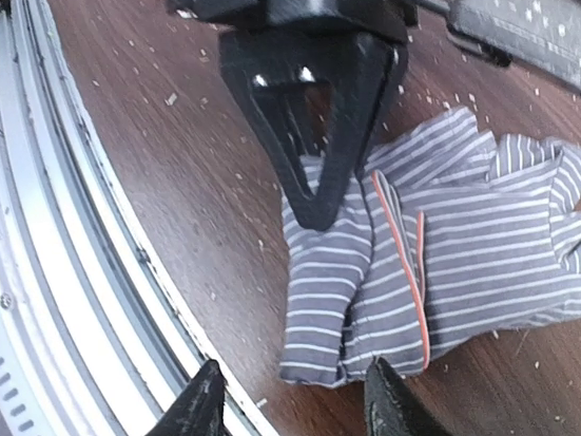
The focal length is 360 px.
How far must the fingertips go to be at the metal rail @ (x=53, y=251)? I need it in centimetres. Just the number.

16.9

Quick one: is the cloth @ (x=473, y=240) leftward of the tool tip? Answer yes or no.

No

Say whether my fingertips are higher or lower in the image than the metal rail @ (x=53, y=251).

Lower

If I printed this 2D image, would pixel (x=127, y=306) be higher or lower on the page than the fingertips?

Higher

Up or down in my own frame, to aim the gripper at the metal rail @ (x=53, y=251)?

down

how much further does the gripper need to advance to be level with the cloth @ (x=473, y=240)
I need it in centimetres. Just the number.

6.2

